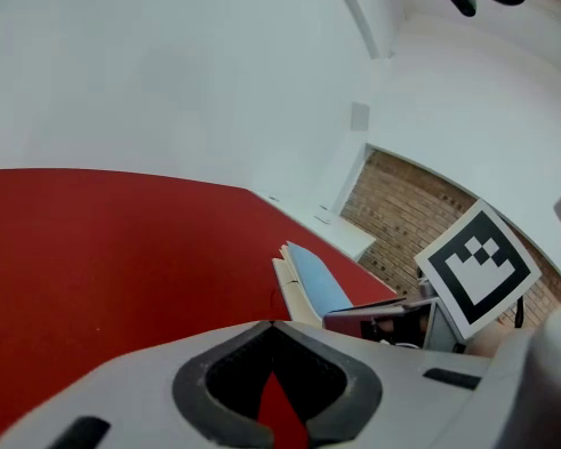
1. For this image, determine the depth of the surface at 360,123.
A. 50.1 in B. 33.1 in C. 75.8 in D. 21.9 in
A
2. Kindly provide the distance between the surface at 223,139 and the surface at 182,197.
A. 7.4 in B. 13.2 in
B
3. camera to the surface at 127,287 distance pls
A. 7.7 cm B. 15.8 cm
B
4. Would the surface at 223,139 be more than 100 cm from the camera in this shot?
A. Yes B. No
B
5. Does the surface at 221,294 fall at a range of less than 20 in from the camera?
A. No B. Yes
B
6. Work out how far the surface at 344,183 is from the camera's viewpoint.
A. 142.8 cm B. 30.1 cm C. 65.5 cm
A
